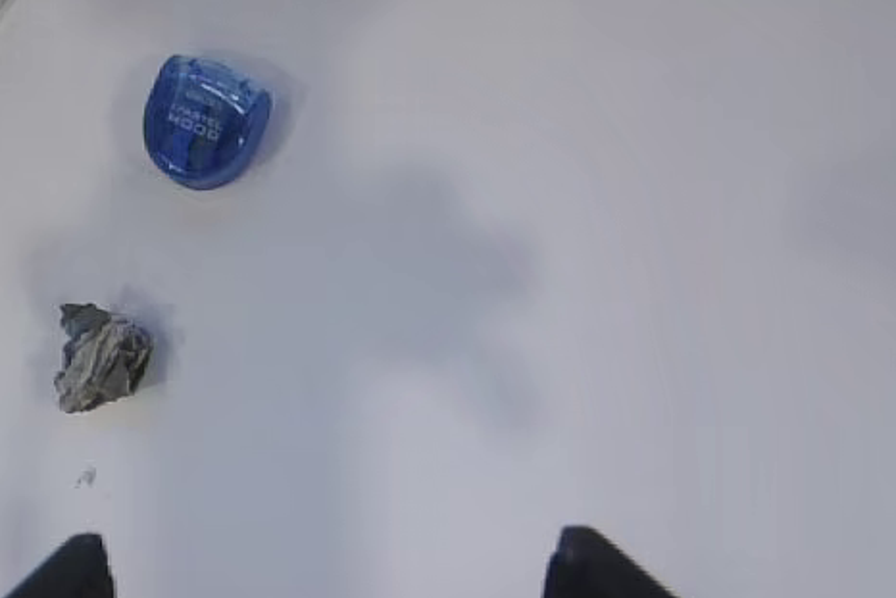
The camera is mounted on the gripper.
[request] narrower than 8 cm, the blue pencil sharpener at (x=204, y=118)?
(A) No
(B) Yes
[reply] B
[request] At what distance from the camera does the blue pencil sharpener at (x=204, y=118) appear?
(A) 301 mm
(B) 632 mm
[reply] A
